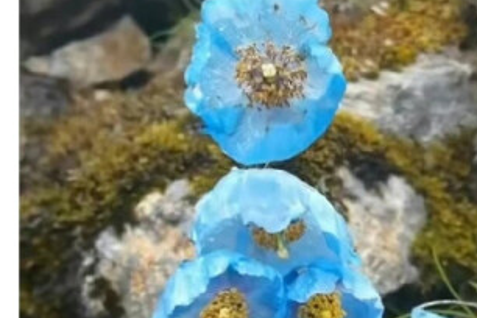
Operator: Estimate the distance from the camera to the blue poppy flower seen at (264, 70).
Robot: 77.7 cm
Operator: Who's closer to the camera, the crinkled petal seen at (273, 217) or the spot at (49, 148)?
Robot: the crinkled petal seen at (273, 217)
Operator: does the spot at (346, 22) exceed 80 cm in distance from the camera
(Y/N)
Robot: Y
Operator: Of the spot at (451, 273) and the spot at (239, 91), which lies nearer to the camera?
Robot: the spot at (239, 91)
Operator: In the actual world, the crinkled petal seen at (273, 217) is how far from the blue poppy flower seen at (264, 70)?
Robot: 6.1 cm
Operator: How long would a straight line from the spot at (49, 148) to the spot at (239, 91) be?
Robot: 25.8 cm
